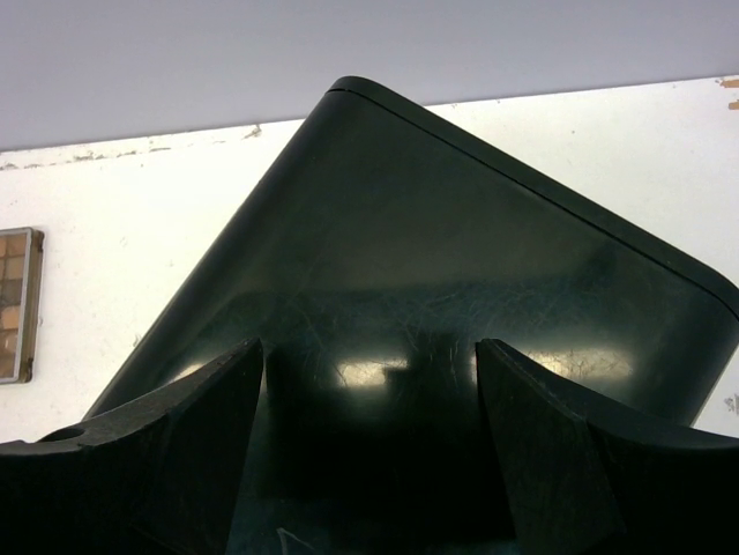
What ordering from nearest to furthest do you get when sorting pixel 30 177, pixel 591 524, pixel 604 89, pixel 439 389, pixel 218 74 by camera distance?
pixel 591 524 < pixel 439 389 < pixel 218 74 < pixel 604 89 < pixel 30 177

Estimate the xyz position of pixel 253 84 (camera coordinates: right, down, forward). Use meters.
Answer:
(-0.093, -0.149, 0.345)

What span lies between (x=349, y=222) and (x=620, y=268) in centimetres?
9.7

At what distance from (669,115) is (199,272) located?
1.227 ft

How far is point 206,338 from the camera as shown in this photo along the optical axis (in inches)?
6.49

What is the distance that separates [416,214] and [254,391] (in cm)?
8.3

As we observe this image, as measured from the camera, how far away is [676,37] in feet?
1.045

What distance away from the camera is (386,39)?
310mm

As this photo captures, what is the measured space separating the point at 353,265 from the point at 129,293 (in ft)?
0.918

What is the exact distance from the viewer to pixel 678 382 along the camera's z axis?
0.152 meters

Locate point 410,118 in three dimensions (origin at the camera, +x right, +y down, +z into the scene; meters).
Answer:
(0.014, -0.063, 0.176)

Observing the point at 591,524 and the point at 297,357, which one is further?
the point at 297,357

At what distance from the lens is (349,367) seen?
6.14 inches

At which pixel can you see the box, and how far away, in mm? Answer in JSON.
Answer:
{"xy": [462, 232], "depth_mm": 164}

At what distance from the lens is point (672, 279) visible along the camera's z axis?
0.509 feet

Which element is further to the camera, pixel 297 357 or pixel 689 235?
pixel 689 235

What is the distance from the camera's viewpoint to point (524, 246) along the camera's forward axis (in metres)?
0.161

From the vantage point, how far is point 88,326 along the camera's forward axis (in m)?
0.365
